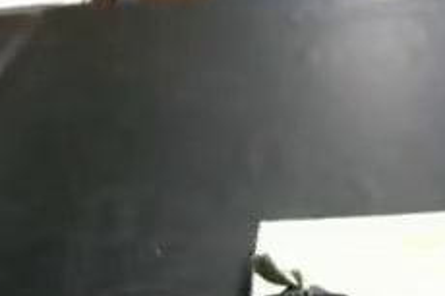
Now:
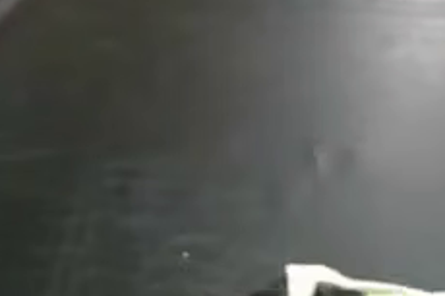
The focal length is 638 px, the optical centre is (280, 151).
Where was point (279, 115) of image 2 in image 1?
[220, 133]
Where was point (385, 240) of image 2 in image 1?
[307, 213]
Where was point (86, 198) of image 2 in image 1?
[81, 226]
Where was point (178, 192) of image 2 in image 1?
[149, 208]
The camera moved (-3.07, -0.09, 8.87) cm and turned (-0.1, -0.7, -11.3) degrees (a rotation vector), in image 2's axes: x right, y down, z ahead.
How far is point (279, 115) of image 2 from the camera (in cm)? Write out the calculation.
Same point in image 1: (220, 133)
Lens distortion: small
With the camera's turn undone = (220, 133) rotated by (0.1, 0.7, 11.3) degrees = (233, 121)
Parallax in x = 233 - 279 = -46 px
Pixels from centre = 233 - 280 = -47 px
Depth = (focal length * move right - pixels from centre * move ahead) / parallax = (638 * (-3.07) - (-47) * 8.87) / (-46) = (-1958.66 - (-416.89)) / (-46) = -1541.77 / (-46) = 33.5 cm
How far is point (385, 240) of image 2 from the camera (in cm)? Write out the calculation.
Same point in image 1: (307, 213)
Lens distortion: small
With the camera's turn undone = (307, 213) rotated by (0.1, 0.7, 11.3) degrees = (302, 217)
Parallax in x = 302 - 385 = -83 px
Pixels from centre = 302 - 280 = 22 px
Depth = (focal length * move right - pixels from centre * move ahead) / parallax = (638 * (-3.07) - 22 * 8.87) / (-83) = (-1958.66 - 195.14) / (-83) = -2153.8 / (-83) = 25.9 cm
